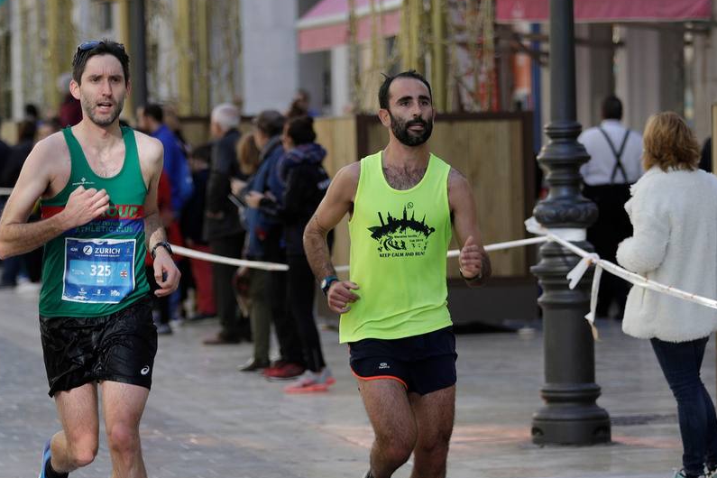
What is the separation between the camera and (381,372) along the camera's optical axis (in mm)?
7643

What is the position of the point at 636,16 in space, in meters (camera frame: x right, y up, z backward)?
(2.35, 1.88, -18.59)

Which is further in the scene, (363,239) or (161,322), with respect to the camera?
(161,322)

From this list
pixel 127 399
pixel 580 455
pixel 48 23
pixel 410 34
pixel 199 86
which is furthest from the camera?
pixel 48 23

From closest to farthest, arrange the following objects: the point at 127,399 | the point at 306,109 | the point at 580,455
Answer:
the point at 127,399
the point at 580,455
the point at 306,109

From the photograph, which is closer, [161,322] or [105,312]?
[105,312]

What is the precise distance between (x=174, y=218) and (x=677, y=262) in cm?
943

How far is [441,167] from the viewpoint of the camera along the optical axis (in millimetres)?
7805

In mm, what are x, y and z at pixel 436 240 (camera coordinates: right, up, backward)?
(279, -5, -7749)

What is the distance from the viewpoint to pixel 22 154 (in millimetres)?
22665

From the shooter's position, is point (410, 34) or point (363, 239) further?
point (410, 34)

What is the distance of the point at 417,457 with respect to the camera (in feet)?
25.4

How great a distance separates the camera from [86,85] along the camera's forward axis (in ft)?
24.5

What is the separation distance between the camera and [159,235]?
24.9 ft

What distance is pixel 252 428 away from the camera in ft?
41.6

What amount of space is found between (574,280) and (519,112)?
24.4 ft

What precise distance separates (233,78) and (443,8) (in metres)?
8.17

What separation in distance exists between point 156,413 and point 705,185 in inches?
188

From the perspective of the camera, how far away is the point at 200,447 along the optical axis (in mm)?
11841

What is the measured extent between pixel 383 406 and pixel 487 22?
12.3m

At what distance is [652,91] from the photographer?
2490cm

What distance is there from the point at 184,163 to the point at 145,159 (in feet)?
37.4

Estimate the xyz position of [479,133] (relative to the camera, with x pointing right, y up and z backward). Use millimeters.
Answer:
(1011, 887, -18307)
